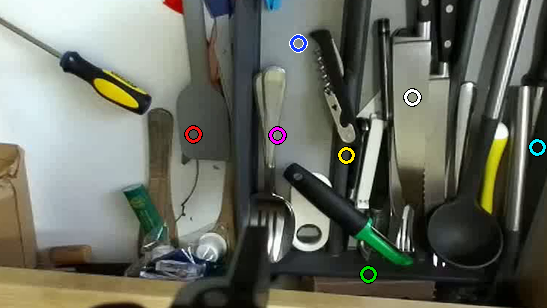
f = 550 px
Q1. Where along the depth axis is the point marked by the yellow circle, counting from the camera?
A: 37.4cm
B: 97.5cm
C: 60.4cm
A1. C: 60.4cm

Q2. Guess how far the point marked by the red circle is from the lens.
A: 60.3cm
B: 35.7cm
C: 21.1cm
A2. A: 60.3cm

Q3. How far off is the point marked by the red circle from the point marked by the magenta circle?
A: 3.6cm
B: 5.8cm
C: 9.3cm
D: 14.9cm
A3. C: 9.3cm

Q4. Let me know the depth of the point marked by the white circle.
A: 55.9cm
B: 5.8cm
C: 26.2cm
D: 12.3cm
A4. A: 55.9cm

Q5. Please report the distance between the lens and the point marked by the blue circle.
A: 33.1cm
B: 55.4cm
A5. B: 55.4cm

